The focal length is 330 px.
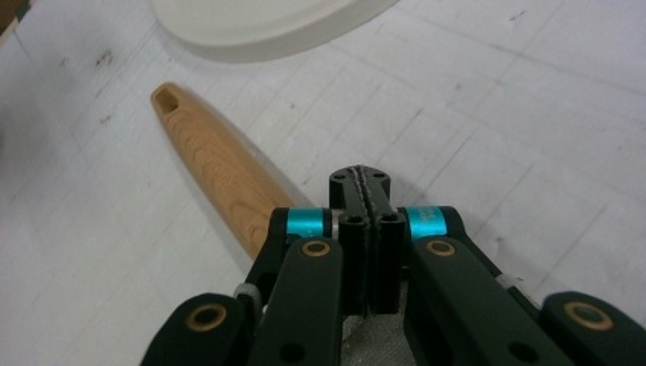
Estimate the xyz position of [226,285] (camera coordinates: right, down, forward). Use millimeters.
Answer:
(-35, 38, 121)

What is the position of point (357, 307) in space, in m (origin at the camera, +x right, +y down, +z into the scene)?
(0.008, 0.030, 0.079)

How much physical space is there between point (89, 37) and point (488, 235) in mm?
292

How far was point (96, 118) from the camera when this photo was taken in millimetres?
201

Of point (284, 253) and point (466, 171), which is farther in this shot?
point (466, 171)

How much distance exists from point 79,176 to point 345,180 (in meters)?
0.17

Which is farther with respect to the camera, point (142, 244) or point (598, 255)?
point (142, 244)

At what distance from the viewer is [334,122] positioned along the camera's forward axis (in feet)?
0.41

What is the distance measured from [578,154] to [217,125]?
131 mm

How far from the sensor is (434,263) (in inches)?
2.50

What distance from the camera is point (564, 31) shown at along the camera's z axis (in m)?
0.10

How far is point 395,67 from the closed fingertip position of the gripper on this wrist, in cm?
5.3

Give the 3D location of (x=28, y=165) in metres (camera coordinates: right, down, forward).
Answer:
(-0.195, -0.011, 0.218)

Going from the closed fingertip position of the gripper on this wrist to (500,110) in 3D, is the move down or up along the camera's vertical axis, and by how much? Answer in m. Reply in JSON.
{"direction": "up", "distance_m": 0.029}

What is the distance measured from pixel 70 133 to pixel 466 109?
0.755 feet

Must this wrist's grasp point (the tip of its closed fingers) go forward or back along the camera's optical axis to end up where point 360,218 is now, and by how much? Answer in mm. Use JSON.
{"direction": "back", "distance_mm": 35}

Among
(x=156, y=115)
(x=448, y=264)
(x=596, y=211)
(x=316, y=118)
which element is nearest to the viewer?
(x=448, y=264)

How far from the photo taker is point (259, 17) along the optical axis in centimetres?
14.8

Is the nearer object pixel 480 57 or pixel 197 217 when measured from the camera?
pixel 480 57

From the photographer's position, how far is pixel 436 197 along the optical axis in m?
0.10

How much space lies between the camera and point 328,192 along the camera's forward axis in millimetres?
112

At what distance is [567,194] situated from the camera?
87 millimetres

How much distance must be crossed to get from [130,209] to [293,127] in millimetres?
93

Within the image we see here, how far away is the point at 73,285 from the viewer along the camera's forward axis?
0.524ft

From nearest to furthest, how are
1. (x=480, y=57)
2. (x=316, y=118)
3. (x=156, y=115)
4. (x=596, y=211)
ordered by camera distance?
(x=596, y=211)
(x=480, y=57)
(x=316, y=118)
(x=156, y=115)

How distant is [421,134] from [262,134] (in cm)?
6.5

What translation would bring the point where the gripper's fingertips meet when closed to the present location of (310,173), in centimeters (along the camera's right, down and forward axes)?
(-1.4, -1.0, 1.1)
